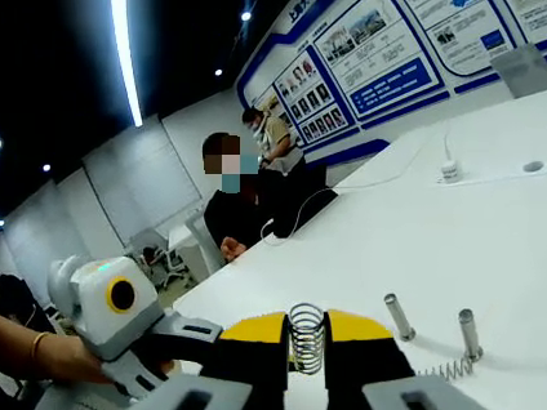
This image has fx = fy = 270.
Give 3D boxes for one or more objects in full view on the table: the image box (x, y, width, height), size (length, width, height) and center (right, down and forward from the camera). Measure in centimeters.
1. silver metal pin: [459, 308, 25, 54]; [1.3, 0.7, 5.6]; [14.4, 10.7, 14.6] cm
2. silver metal pin: [384, 293, 33, 47]; [1.4, 1.0, 5.4]; [11.6, 11.1, 22.0] cm

